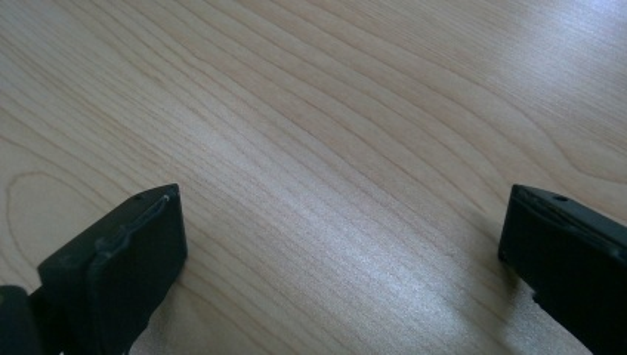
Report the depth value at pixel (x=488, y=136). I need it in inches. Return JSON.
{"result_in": 4.5}
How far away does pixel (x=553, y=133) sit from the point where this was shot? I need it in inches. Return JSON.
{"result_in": 4.6}
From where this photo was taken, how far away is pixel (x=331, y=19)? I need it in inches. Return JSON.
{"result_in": 5.6}
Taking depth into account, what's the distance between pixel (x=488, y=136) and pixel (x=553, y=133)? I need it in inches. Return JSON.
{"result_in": 1.0}
